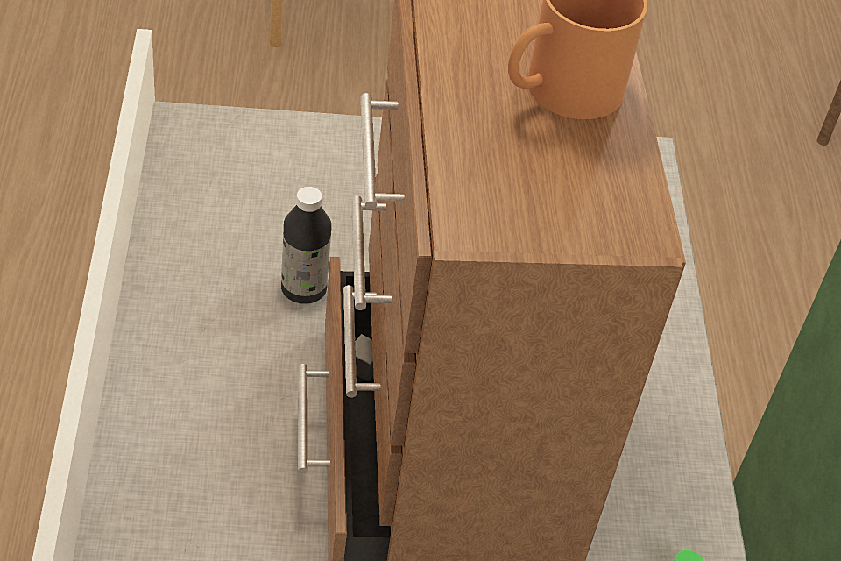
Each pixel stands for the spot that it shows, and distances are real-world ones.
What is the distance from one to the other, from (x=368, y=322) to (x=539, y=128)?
59.1cm

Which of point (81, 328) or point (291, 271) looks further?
point (291, 271)

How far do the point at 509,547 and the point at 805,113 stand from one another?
93.19 inches

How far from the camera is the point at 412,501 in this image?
4.754 ft

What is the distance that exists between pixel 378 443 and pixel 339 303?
0.223 metres

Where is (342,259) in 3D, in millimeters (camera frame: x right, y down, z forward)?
(-103, -28, 1953)

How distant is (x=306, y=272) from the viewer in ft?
6.069

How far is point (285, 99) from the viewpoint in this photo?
3473 mm

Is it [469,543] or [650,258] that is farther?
[469,543]

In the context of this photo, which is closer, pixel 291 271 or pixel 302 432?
pixel 302 432

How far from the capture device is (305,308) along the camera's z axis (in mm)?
1890

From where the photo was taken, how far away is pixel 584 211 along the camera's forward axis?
124.7 centimetres

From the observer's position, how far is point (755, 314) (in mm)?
3160

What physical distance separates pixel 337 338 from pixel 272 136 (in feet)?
1.663

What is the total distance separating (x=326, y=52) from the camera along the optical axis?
360.3 cm

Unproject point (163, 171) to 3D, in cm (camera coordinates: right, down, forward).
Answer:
(-35.1, -14.9, 203.0)

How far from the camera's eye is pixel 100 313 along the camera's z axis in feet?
5.609
